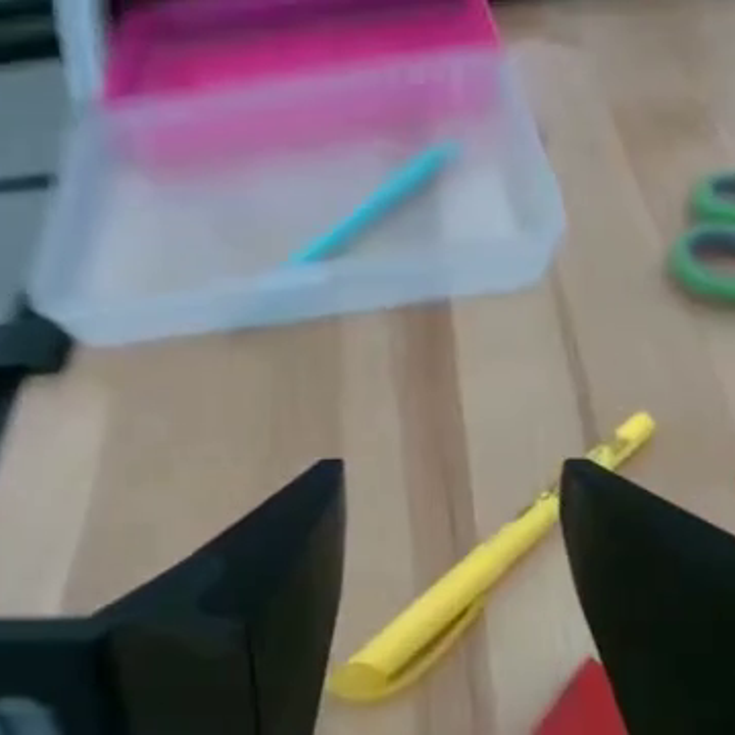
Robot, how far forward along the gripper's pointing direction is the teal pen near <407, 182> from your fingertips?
About 23.8 centimetres.

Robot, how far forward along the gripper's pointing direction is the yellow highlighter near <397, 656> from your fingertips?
Roughly 5.3 centimetres ahead of the tips.

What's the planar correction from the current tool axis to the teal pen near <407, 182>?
The in-plane displacement from the gripper axis to the teal pen near <407, 182> amounts to 0.1 centimetres left and 2.9 centimetres up.

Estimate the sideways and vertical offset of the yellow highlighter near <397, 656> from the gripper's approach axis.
Move the gripper 0.8 centimetres left and 8.7 centimetres down.

